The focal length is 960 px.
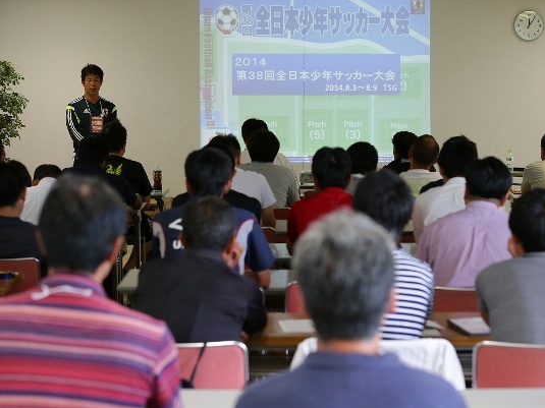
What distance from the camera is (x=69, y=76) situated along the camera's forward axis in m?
13.4

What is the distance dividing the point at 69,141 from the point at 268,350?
10693mm

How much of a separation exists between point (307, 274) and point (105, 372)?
0.53 metres

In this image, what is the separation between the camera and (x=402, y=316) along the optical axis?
3179 mm

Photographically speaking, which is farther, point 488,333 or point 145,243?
point 145,243

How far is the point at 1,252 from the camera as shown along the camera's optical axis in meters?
4.96

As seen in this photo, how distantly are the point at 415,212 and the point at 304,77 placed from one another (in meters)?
7.52

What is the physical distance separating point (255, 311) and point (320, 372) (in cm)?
168

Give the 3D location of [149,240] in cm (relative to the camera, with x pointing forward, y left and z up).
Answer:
(865, 111, -33)

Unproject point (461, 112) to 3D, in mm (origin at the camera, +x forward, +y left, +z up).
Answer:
(13284, -2612, 1264)

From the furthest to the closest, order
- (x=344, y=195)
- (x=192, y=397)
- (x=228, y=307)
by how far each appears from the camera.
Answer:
(x=344, y=195) > (x=228, y=307) > (x=192, y=397)

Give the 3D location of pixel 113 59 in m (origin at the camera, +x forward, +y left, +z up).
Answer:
(13.37, 2.20, 2.00)

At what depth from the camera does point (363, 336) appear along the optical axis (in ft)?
5.05

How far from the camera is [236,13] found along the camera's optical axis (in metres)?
12.9

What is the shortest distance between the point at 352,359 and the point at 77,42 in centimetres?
1242

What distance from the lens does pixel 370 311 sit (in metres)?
1.53

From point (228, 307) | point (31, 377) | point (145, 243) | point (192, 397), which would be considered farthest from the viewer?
point (145, 243)

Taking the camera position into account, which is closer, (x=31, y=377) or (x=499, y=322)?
(x=31, y=377)

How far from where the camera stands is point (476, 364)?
2.75 meters

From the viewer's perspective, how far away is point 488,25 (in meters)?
13.2

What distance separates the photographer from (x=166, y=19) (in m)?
13.3

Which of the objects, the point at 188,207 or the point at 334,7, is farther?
the point at 334,7

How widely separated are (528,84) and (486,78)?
1.94 feet
